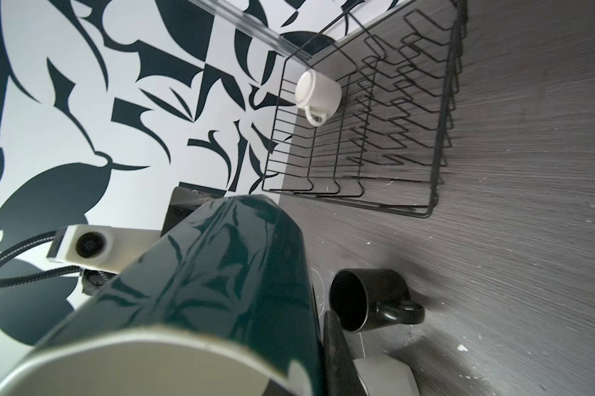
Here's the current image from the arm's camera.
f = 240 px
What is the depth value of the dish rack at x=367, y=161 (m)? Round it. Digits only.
0.46
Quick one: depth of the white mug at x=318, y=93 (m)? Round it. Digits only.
0.52
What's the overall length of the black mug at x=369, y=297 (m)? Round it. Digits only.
0.12
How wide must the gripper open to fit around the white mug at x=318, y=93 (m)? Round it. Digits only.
0.10
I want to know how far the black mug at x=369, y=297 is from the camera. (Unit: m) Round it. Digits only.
0.31
